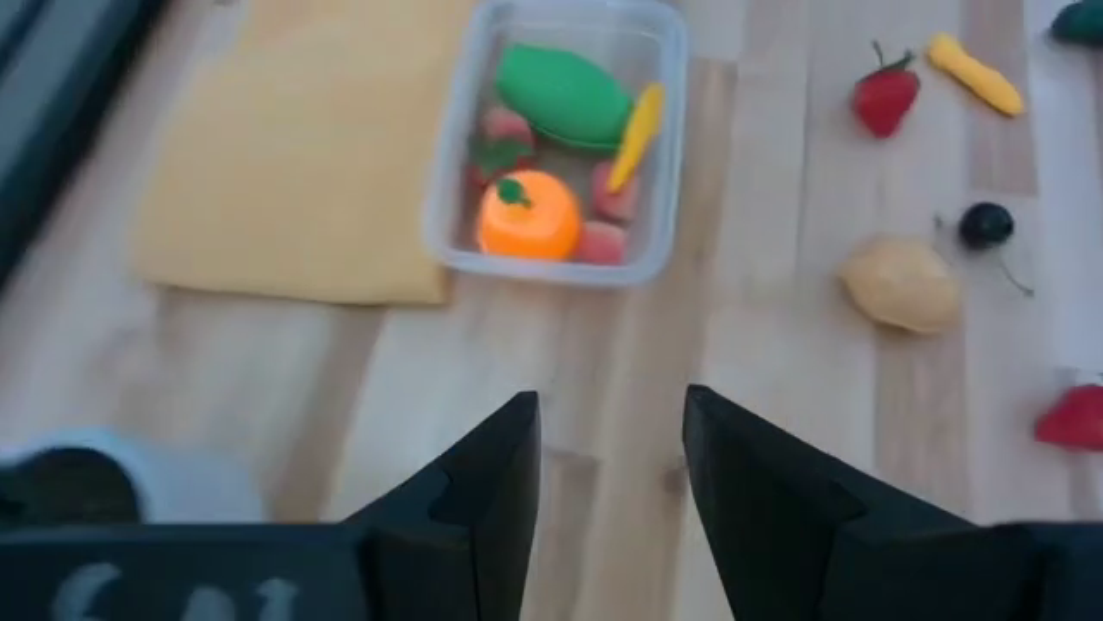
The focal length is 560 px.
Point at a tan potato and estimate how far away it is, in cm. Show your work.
Position in the image: (902, 283)
Opposite edges: (891, 325), (914, 239)
Size in pixels = √((914 − 891)² + (325 − 239)²) = 89 px
Actual size ≈ 4.4 cm
Depth = focal length × actual size / size in pixels = 560 × 4.4 / 89 = 27.7 cm
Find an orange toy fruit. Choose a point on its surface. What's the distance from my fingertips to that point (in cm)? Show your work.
Where the fingertips would meet: at (608, 414), depth ≈ 11.0 cm
Orange toy fruit: at (529, 216), depth ≈ 27.3 cm
Ahead = object depth − fingertip depth = 27.3 − 11.0 = 16.3 cm
Right of the fingertips ≈ -2.3 cm
Down from the fingertips ≈ -6.8 cm
Straight-line distance = √(ahead² + right² + down²) = √(16.3² + (-2.3)² + (-6.8)²) = 17.8 cm
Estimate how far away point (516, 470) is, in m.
0.078
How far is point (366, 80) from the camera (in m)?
0.321
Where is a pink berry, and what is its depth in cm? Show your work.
Position in the image: (614, 206)
Opposite edges: (592, 186), (639, 197)
Size in pixels = √((639 − 592)² + (197 − 186)²) = 48 px
Actual size ≈ 2.7 cm
Depth = focal length × actual size / size in pixels = 560 × 2.7 / 48 = 31.5 cm
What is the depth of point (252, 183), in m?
0.314
